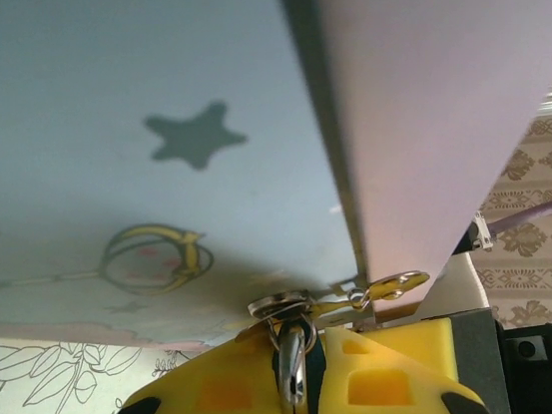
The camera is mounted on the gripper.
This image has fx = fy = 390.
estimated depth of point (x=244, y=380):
7.1 cm
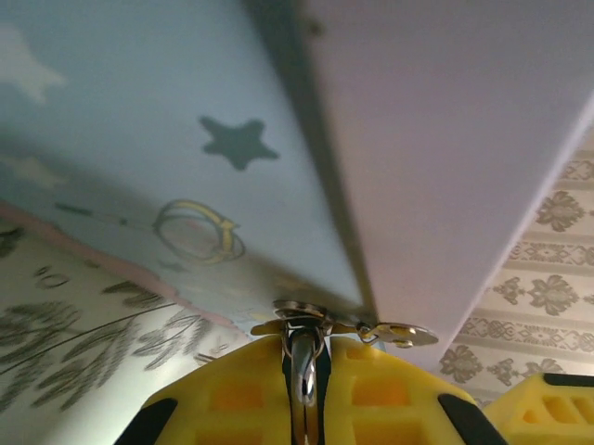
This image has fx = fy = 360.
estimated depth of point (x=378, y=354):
7.9 cm
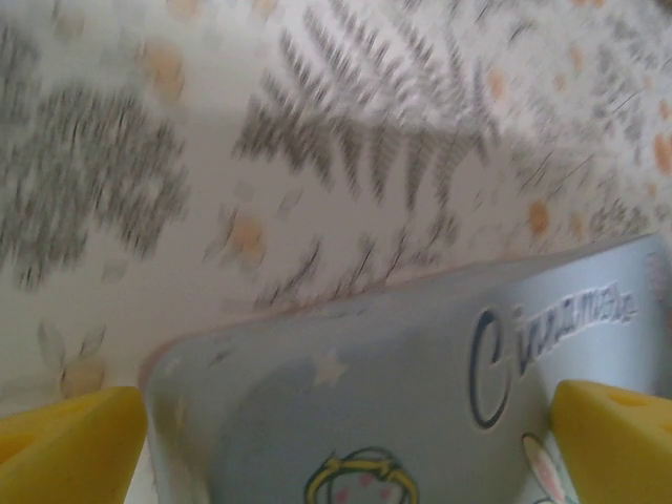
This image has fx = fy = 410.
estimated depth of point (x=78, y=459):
7.3 cm
